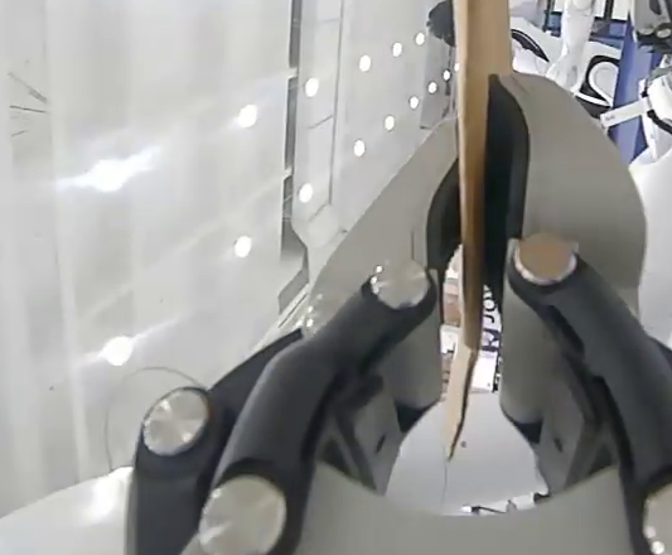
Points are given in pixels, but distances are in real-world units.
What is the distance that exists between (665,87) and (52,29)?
13.523 feet

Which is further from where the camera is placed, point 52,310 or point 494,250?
point 52,310

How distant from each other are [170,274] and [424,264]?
5.084m

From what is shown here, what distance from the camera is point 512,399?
0.321ft

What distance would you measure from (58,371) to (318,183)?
293.8 centimetres

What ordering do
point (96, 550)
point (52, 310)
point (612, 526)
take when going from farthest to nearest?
point (52, 310) → point (96, 550) → point (612, 526)

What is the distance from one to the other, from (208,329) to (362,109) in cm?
290.6

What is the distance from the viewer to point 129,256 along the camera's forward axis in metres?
4.668

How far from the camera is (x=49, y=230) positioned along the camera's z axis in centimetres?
410.6

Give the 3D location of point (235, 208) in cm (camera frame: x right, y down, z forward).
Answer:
(-82.7, -59.3, 543.3)

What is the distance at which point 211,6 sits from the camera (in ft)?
15.309

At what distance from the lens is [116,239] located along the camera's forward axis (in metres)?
4.524

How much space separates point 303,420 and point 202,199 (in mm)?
5168

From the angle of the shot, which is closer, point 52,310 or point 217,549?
point 217,549

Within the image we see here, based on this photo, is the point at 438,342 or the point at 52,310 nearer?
the point at 438,342

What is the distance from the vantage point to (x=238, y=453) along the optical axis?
0.246 ft

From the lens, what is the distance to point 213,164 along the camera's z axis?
16.802 feet

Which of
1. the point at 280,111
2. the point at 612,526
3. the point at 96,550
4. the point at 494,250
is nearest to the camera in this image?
the point at 612,526

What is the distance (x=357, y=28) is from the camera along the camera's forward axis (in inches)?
257.48

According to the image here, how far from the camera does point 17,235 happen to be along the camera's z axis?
3.947 m

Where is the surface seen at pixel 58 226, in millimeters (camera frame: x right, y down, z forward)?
(-1722, -332, 4151)

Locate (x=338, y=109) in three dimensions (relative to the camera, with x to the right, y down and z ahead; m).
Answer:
(0.048, -1.741, 6.280)

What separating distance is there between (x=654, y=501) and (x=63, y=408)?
487.6cm
